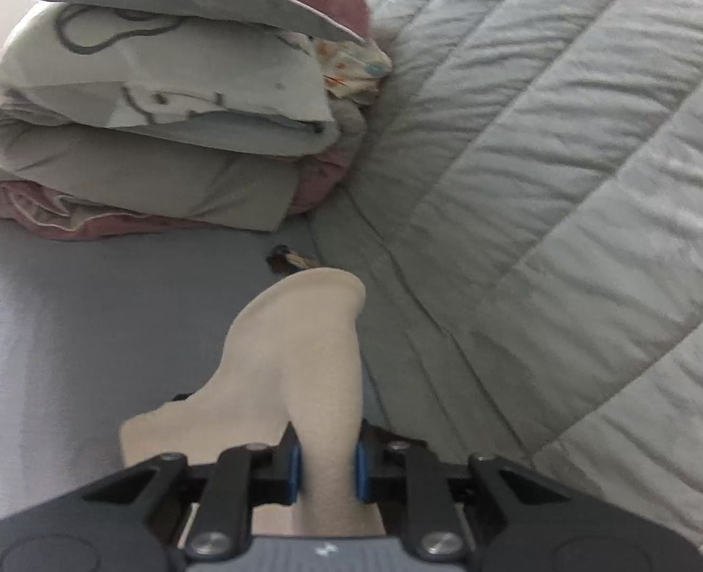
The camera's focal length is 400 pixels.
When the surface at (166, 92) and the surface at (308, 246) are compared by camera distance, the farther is the surface at (308, 246).
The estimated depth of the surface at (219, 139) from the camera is 16 inches.
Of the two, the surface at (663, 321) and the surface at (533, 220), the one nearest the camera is the surface at (663, 321).
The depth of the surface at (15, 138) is 12 inches.
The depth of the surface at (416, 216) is 17 inches.
